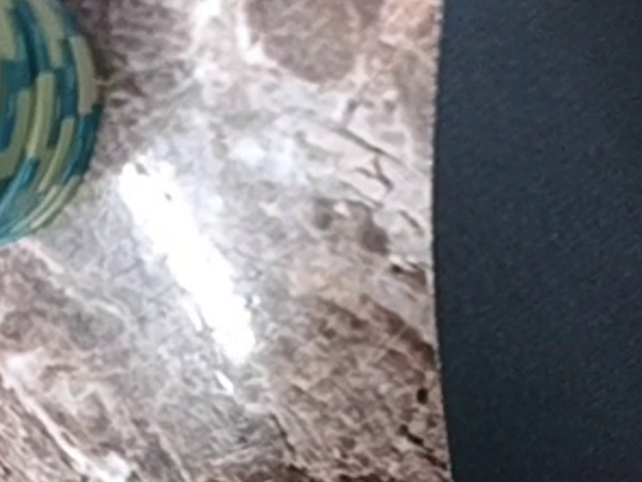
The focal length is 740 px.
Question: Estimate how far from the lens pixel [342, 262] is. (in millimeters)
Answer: 97 millimeters

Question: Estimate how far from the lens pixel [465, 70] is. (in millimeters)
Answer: 89 millimeters

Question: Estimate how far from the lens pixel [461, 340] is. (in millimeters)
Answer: 95 millimeters

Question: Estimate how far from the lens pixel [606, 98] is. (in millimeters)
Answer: 87 millimeters

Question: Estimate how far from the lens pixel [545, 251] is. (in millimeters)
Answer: 92 millimeters

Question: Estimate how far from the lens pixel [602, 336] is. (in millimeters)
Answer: 93 millimeters

